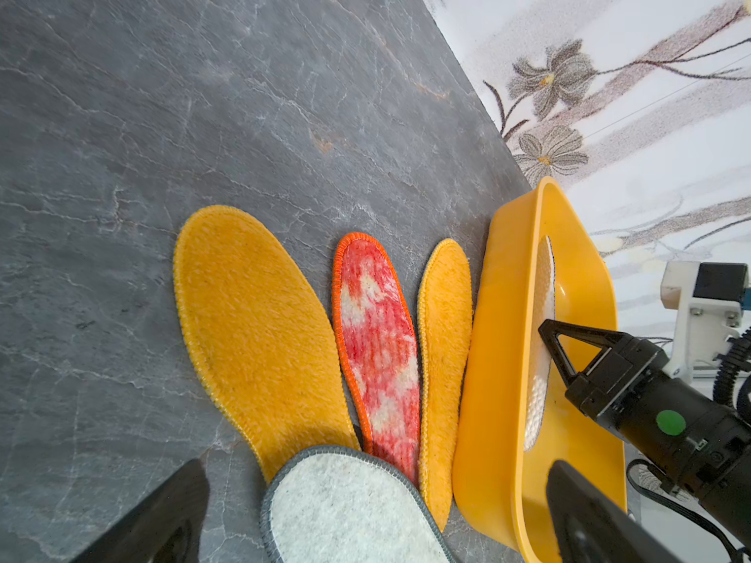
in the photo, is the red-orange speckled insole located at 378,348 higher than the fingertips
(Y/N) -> Y
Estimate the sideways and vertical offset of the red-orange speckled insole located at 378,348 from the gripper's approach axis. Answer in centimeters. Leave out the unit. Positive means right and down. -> [-0.1, 5.6]
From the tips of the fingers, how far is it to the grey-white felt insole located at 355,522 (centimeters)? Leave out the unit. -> 12.2
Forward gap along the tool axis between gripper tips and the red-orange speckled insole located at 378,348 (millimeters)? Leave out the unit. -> 135
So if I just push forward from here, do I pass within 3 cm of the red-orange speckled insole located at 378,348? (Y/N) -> N
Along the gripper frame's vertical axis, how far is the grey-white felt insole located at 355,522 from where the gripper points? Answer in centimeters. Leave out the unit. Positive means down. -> 10.9
